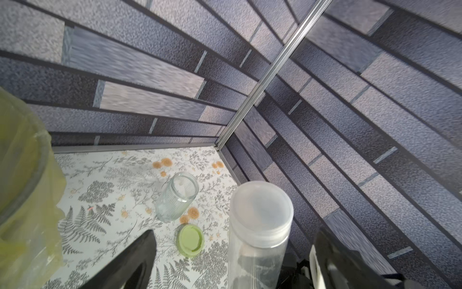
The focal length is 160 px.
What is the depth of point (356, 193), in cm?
56.9
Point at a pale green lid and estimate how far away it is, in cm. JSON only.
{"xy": [190, 239], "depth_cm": 46.6}
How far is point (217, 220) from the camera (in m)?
0.575
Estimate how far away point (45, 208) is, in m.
0.171
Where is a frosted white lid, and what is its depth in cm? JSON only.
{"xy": [262, 208], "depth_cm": 13.5}
